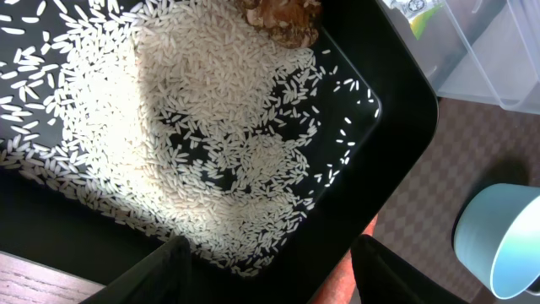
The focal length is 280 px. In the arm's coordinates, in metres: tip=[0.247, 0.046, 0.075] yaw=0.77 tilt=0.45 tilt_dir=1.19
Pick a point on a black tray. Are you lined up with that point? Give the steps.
Black tray: pixel (61, 236)
Where the gripper would land: (215, 173)
Gap right in the picture ≈ -0.076 m
Gap up in the picture ≈ -0.012 m
Picture right, in the arm's axes = (cos(yaw), sin(yaw)) = (cos(0.77), sin(0.77)) = (0.718, 0.696)
Picture up, in the arm's axes = (-sin(yaw), cos(yaw)) = (-0.696, 0.718)
Move = gap right * picture right + gap up * picture up = -0.076 * (0.718, 0.696) + (-0.012) * (-0.696, 0.718) = (-0.046, -0.062) m
New position = tip + move = (0.247, 0.046) + (-0.046, -0.062) = (0.201, -0.016) m
Distance to move = sqrt((-0.046)^2 + (-0.062)^2) = 0.077 m
Lined up (within 0.02 m)? 0.077 >= 0.02, so no
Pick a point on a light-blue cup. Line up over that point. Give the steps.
Light-blue cup: pixel (498, 227)
Where the gripper would land: (215, 173)
Gap right in the picture ≈ 0.245 m
Gap up in the picture ≈ -0.072 m
Picture right, in the arm's axes = (cos(yaw), sin(yaw)) = (cos(0.77), sin(0.77)) = (0.718, 0.696)
Picture up, in the arm's axes = (-sin(yaw), cos(yaw)) = (-0.696, 0.718)
Move = gap right * picture right + gap up * picture up = 0.245 * (0.718, 0.696) + (-0.072) * (-0.696, 0.718) = (0.226, 0.119) m
New position = tip + move = (0.247, 0.046) + (0.226, 0.119) = (0.473, 0.165) m
Distance to move = sqrt(0.226^2 + 0.119^2) = 0.255 m
Lined up already (within 0.02 m)? 0.255 >= 0.02, so no
